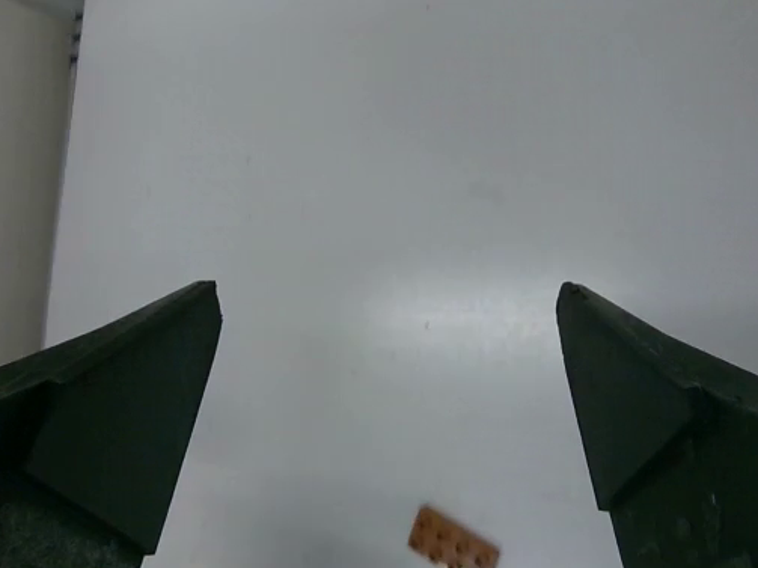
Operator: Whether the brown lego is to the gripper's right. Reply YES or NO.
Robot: YES
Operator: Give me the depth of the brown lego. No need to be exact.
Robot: 42cm
